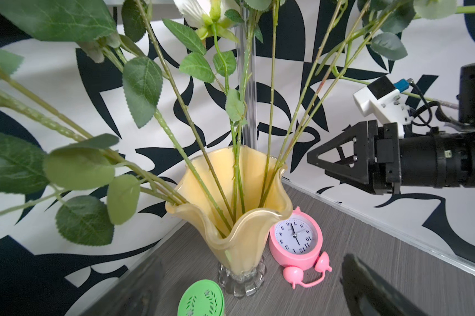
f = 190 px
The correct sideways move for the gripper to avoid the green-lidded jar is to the right.
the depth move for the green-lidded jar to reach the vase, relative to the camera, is closer
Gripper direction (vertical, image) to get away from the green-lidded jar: up.
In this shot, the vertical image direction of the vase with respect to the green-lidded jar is up.
